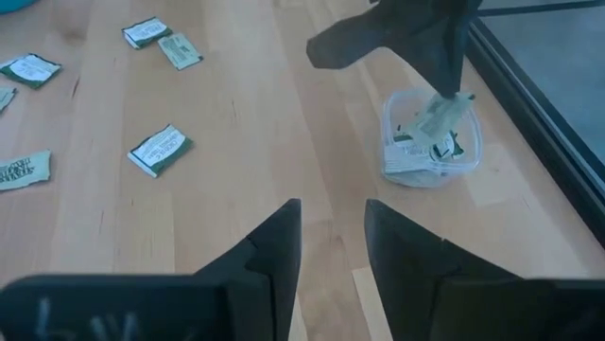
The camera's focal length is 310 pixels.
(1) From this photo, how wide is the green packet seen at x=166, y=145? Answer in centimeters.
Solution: around 4.9 cm
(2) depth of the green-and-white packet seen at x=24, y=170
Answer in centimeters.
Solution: around 27.6 cm
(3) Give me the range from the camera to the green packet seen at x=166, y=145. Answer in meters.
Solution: around 0.297 m
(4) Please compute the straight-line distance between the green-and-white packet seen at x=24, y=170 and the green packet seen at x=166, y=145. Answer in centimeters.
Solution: around 12.6 cm
